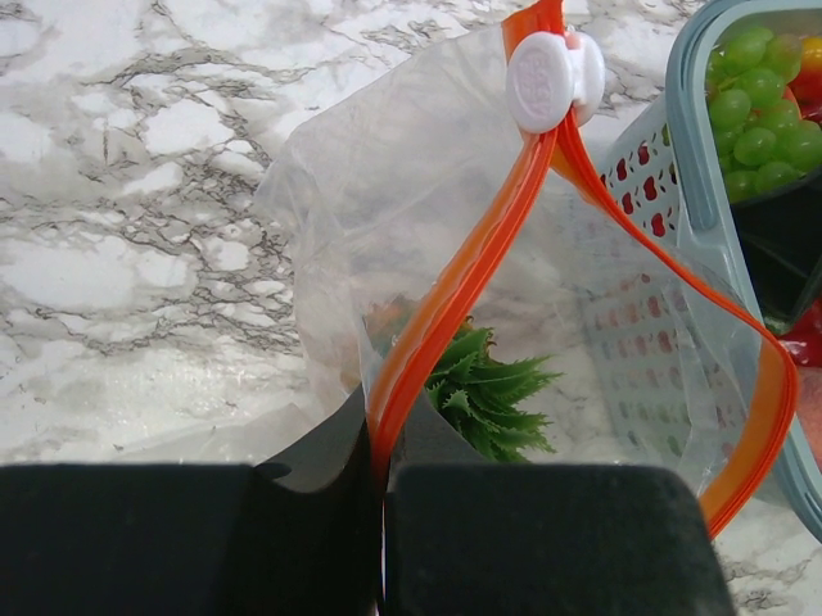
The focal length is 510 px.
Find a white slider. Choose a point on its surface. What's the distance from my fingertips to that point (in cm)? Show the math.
Where the fingertips would meet: at (391, 377), depth ≈ 14.9 cm
White slider: at (552, 77), depth ≈ 8.5 cm
Ahead = object depth - fingertip depth = 8.5 - 14.9 = -6.4 cm
Right of the fingertips ≈ 3.0 cm
Down from the fingertips ≈ -5.9 cm
Distance = √(ahead² + right² + down²) = √((-6.4)² + 3.0² + (-5.9)²) = 9.2 cm
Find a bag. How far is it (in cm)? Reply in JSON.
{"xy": [380, 186], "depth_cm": 38.6}
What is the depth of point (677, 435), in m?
0.316
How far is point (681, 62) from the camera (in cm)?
24.8
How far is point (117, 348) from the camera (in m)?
0.317
